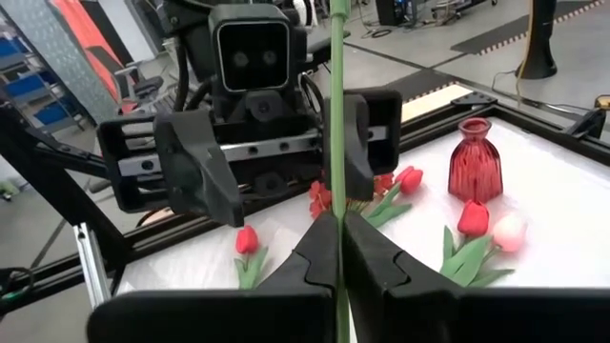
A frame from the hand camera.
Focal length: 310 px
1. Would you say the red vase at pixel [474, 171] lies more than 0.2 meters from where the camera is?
Yes.
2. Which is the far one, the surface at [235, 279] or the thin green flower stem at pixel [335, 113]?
The surface at [235, 279].
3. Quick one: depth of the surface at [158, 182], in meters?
0.191 meters.
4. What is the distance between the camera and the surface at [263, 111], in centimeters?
19.9 centimeters.
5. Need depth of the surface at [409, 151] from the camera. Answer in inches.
22.1 inches.
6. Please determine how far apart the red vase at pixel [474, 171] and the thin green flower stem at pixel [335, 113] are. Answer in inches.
14.1 inches.
